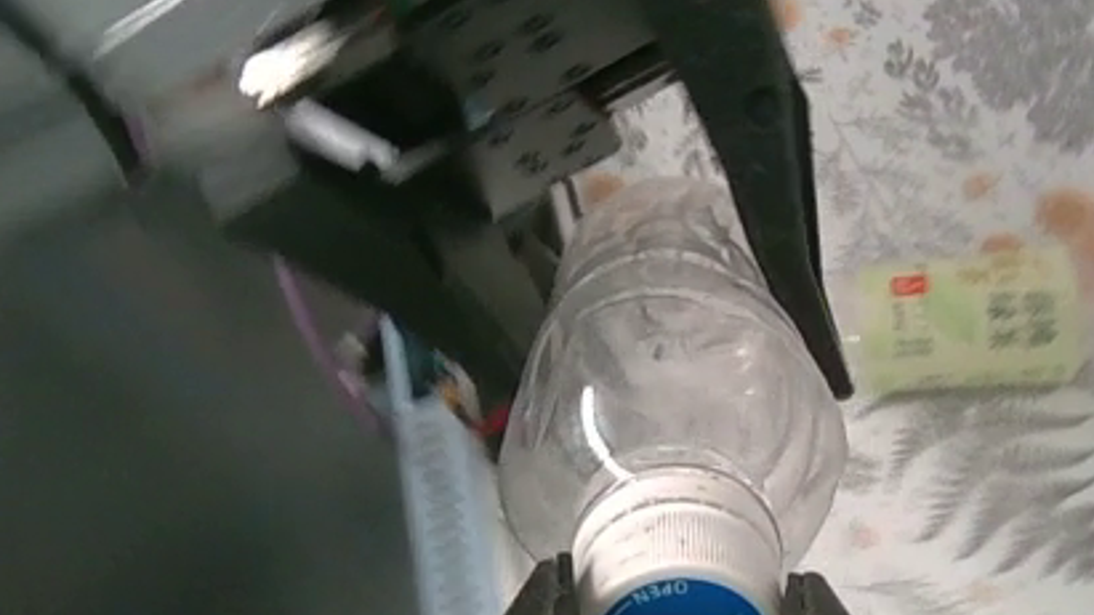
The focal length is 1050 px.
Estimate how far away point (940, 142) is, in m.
0.59
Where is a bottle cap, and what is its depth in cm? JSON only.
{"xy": [680, 549], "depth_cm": 13.8}
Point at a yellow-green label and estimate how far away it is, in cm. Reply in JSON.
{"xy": [946, 323], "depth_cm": 47.9}
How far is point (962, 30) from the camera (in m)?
0.62
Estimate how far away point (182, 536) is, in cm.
60.6
